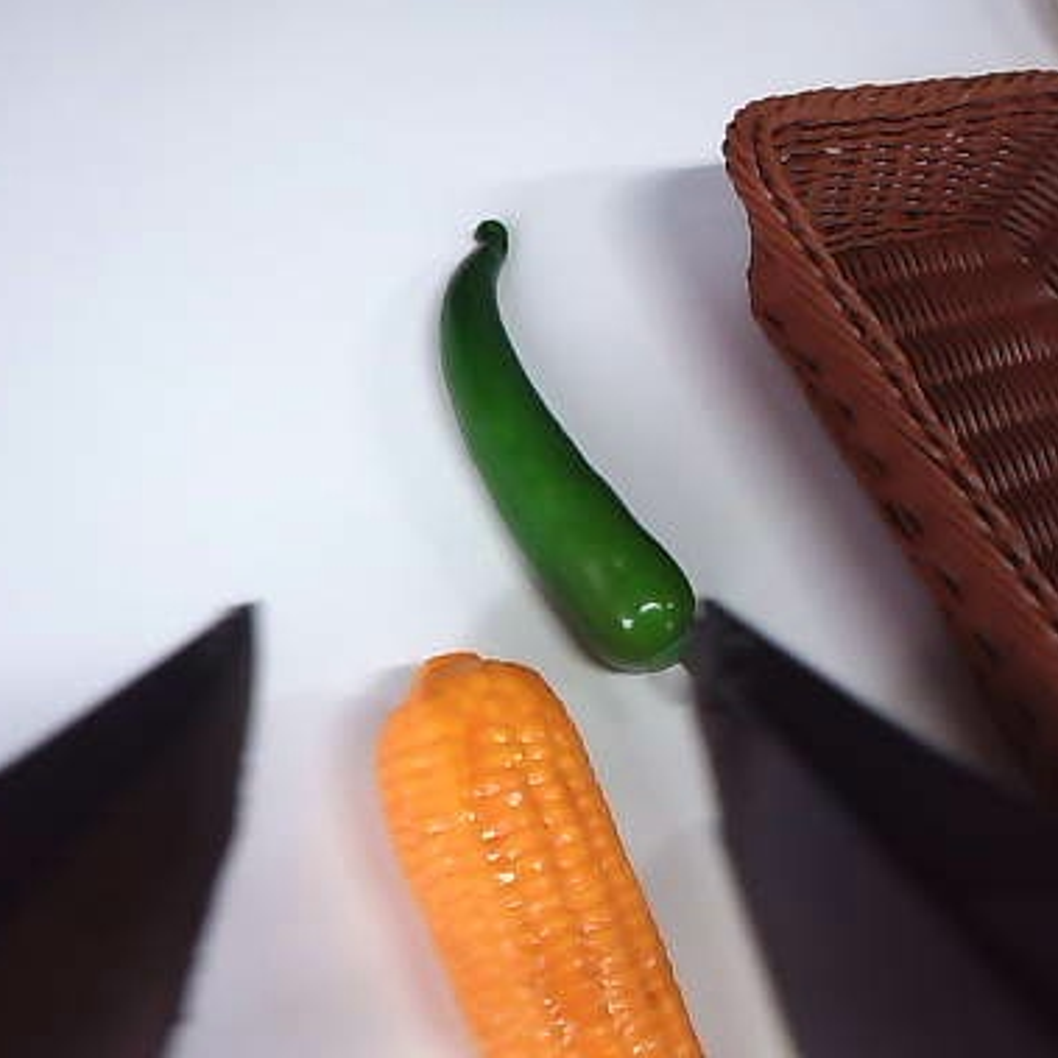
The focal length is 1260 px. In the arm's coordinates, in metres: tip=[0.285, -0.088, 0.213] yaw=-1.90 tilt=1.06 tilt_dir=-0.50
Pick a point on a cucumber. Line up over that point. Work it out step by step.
Cucumber: at (551, 473)
Where the gripper would land: (225, 1047)
Offset right in the picture ≈ 0.069 m
Offset up in the picture ≈ 0.140 m
Picture right, in the arm's axes = (cos(yaw), sin(yaw)) = (cos(-1.90), sin(-1.90)) = (-0.323, -0.946)
Picture up, in the arm's axes = (-sin(yaw), cos(yaw)) = (0.946, -0.323)
Move = offset right × picture right + offset up × picture up = 0.069 × (-0.323, -0.946) + 0.140 × (0.946, -0.323) = (0.110, -0.110) m
New position = tip + move = (0.285, -0.088) + (0.110, -0.110) = (0.395, -0.198) m
Length of the move = √(0.110² + (-0.110)²) = 0.156 m
Lined up before the move (within 0.02 m)? 0.156 ≥ 0.02, so no
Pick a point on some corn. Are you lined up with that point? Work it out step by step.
Corn: at (526, 863)
Where the gripper would land: (225, 1047)
Offset right in the picture ≈ 0.053 m
Offset up in the picture ≈ 0.028 m
Picture right, in the arm's axes = (cos(yaw), sin(yaw)) = (cos(-1.90), sin(-1.90)) = (-0.323, -0.946)
Picture up, in the arm's axes = (-sin(yaw), cos(yaw)) = (0.946, -0.323)
Move = offset right × picture right + offset up × picture up = 0.053 × (-0.323, -0.946) + 0.028 × (0.946, -0.323) = (0.009, -0.059) m
New position = tip + move = (0.285, -0.088) + (0.009, -0.059) = (0.294, -0.147) m
Length of the move = √(0.009² + (-0.059)²) = 0.060 m
Lined up (within 0.02 m)? 0.060 ≥ 0.02, so no
